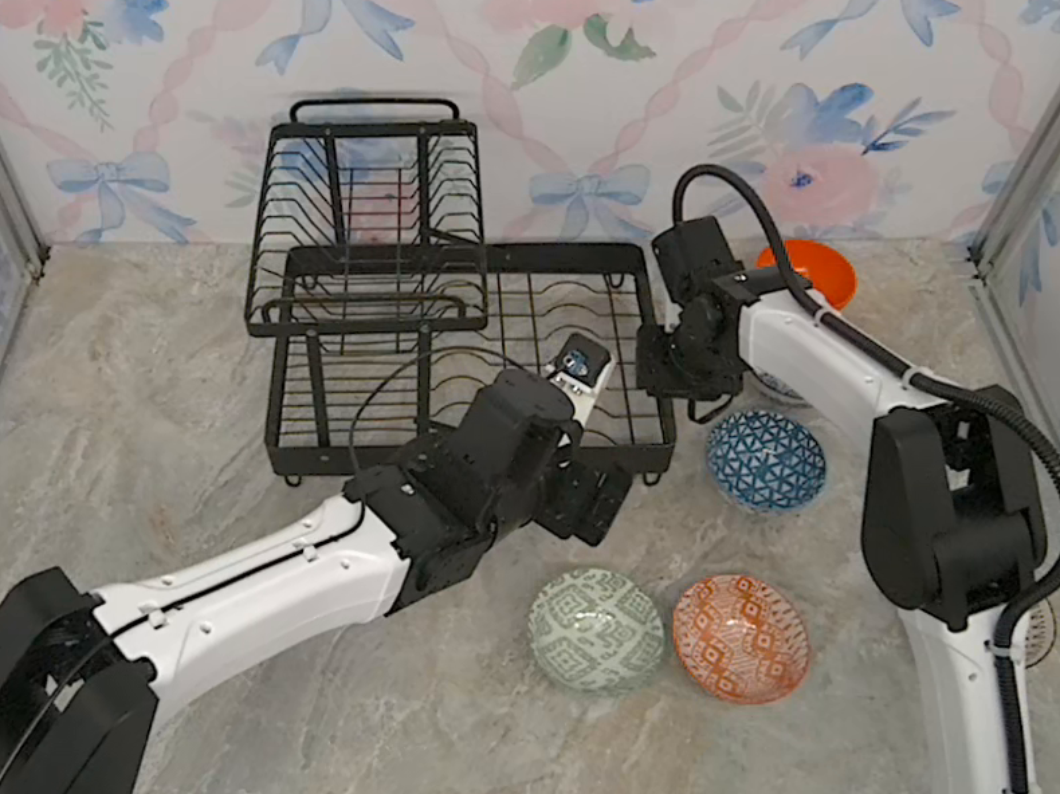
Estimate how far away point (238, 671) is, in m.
0.515
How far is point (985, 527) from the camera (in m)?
0.613
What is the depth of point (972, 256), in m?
1.246
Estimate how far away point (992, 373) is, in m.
1.113
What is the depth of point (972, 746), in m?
0.634
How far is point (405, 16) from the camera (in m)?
1.026
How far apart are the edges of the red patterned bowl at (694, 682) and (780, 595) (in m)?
0.108
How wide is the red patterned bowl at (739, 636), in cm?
12.1
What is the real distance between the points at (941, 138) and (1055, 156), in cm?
11.7
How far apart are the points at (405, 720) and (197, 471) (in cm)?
33.9
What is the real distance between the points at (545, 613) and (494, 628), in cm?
5.7
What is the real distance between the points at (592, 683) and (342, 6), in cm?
69.6
